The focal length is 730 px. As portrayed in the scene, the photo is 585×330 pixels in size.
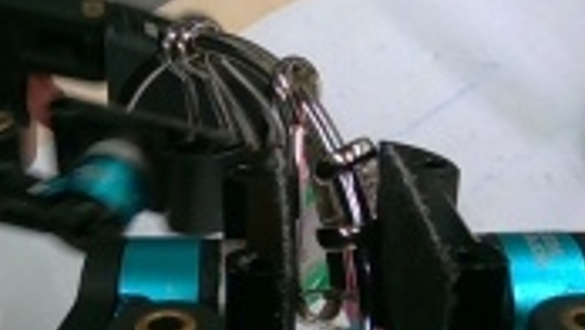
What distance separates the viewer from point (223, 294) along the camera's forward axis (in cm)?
8.3

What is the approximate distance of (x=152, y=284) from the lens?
8.5 centimetres

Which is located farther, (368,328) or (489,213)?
(489,213)

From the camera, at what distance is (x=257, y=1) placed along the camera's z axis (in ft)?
1.700

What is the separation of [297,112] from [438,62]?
30.7 centimetres

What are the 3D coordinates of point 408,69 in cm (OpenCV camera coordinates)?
(6.8, -5.6, 43.4)

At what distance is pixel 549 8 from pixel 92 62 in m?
0.337

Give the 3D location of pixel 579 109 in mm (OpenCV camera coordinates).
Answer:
(153, -29, 397)

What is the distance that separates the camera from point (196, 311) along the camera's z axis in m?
0.071

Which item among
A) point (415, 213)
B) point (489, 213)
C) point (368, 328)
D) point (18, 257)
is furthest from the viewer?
point (18, 257)

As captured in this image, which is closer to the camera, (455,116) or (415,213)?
(415,213)

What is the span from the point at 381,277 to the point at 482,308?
0.031m

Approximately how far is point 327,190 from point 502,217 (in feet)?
0.876

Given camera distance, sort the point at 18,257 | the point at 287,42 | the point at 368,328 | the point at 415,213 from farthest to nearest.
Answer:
the point at 287,42
the point at 18,257
the point at 368,328
the point at 415,213

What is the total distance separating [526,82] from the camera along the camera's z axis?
16.30 inches

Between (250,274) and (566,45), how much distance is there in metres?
0.387

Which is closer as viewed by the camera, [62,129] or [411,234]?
[411,234]

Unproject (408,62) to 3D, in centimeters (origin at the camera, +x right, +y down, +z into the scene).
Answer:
(6.8, -6.1, 43.7)

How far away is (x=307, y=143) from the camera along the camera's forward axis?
5.18 inches

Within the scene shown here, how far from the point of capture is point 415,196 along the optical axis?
9.4 cm

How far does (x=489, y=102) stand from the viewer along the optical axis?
410 mm

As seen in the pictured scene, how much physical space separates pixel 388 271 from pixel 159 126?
0.062 metres

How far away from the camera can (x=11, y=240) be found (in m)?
0.408
